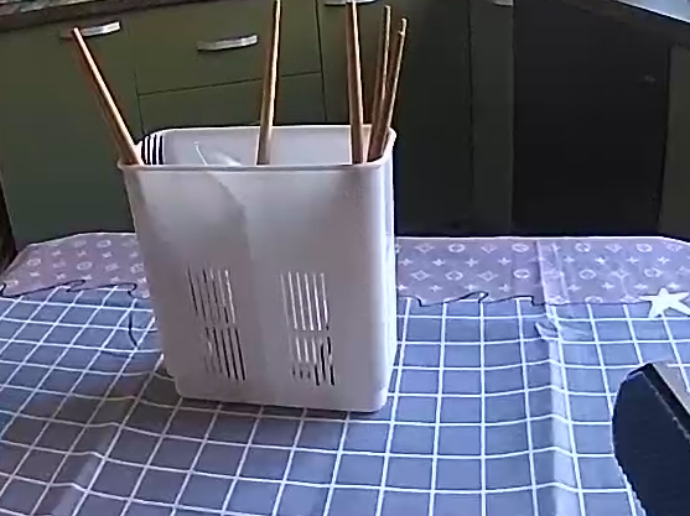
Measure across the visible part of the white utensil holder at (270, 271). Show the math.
Physical size ≈ 13.9 cm
Edges: (145, 271), (394, 267)
Size in the image = √((394 - 145)² + (271 - 267)²) = 249 px
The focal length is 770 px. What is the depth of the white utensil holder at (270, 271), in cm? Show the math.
Depth = focal length · physical size / size in the image = 770 · 13.9 / 249 = 43.0 cm
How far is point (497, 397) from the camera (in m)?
0.427
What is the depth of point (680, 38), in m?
1.031
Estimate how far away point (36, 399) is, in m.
0.469
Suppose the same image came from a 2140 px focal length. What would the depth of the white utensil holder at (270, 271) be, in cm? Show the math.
Depth = focal length · physical size / size in the image = 2140 · 13.9 / 249 = 119.5 cm
